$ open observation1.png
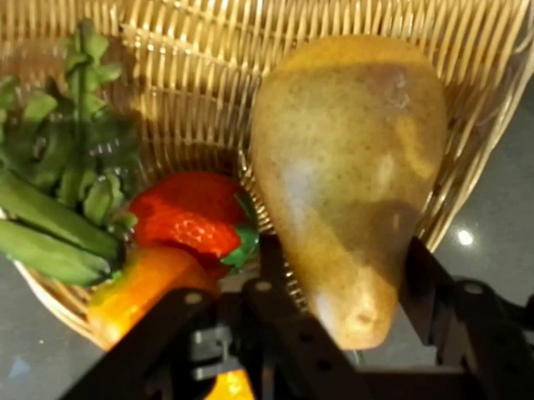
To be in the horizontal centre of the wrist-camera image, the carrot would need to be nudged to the right.
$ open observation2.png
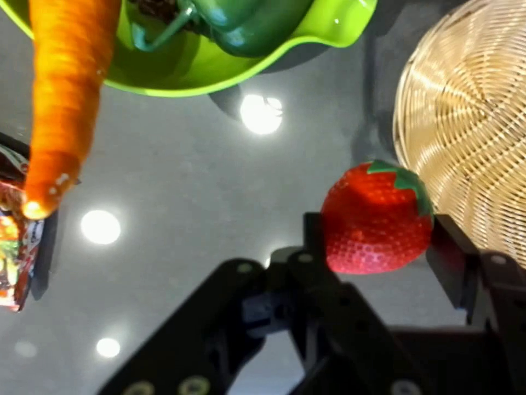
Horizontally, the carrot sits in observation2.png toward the left.
